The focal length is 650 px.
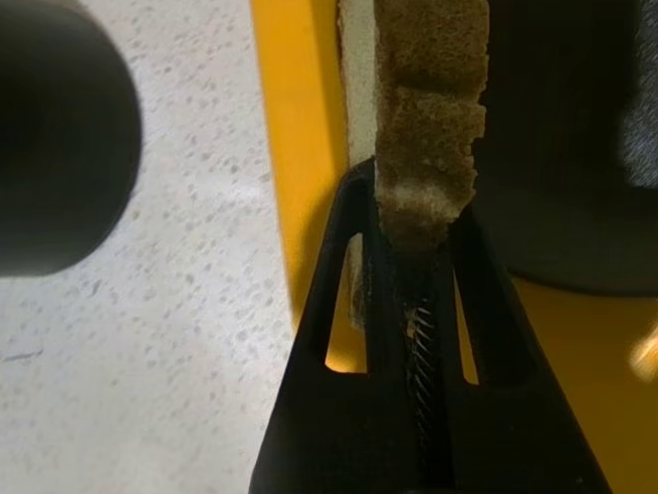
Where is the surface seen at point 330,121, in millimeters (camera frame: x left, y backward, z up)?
(-1, -238, 47)

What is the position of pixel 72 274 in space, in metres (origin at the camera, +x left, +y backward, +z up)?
(0.122, -0.313, -0.013)

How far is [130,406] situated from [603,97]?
0.796 ft

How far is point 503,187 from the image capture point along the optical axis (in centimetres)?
23.4

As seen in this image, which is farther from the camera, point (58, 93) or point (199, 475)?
point (199, 475)

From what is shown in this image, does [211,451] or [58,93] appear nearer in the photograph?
[58,93]

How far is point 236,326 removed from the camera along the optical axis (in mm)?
286

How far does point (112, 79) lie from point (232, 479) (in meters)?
0.185

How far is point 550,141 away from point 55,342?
24.5 cm

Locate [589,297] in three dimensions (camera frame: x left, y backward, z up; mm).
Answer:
(-96, -237, -18)

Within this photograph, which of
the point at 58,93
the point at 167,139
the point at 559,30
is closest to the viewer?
the point at 559,30

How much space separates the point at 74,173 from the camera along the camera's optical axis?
26.6 centimetres

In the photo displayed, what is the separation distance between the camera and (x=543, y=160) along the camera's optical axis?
22.9 centimetres

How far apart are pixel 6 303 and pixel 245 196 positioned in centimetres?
14.2

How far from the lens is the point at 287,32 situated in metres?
0.240

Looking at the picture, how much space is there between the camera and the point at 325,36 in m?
0.240

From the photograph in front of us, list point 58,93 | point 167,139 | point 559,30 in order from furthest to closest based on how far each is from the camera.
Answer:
point 167,139 → point 58,93 → point 559,30

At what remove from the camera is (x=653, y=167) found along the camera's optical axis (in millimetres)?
216

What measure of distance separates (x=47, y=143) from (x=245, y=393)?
0.132 m

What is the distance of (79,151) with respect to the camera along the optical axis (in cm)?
26.6

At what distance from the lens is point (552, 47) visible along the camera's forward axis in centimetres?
22.7

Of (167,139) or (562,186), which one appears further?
(167,139)

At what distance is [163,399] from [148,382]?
0.035 feet
